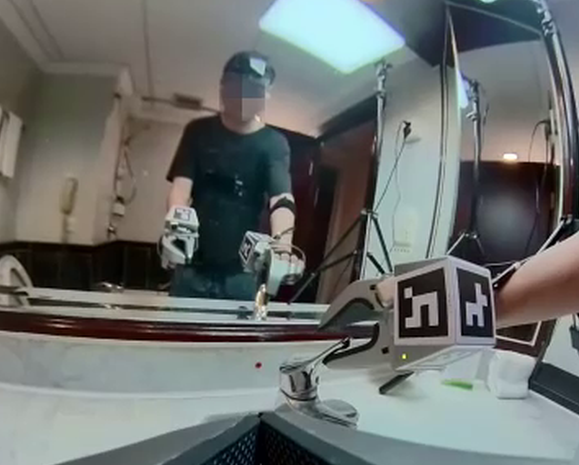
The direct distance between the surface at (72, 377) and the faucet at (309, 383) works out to 14.1 inches.
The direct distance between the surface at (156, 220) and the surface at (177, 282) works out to 50.8 inches.
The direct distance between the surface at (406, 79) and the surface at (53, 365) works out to 62.2 inches.
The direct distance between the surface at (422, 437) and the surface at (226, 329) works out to 14.6 inches.
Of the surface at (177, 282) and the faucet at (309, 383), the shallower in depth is the faucet at (309, 383).
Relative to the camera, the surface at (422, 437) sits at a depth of 11.5 inches.
